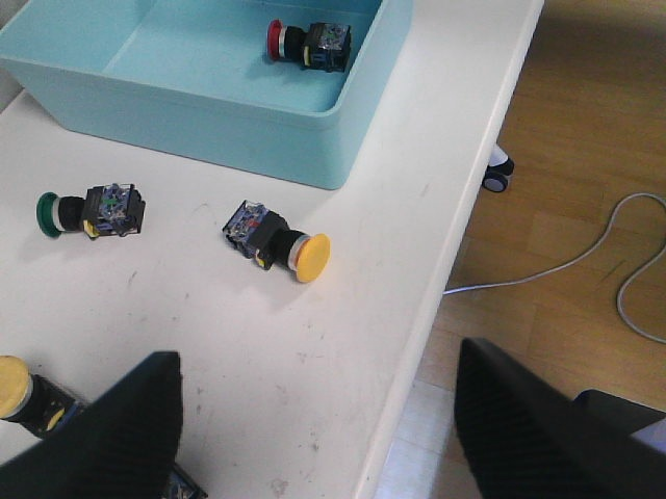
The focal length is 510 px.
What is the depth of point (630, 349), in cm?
113.1
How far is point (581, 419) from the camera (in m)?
0.078
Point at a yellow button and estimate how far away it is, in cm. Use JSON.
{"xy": [315, 252], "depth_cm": 36.8}
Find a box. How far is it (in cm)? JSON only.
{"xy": [91, 56], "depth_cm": 50.8}
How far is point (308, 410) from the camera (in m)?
0.341
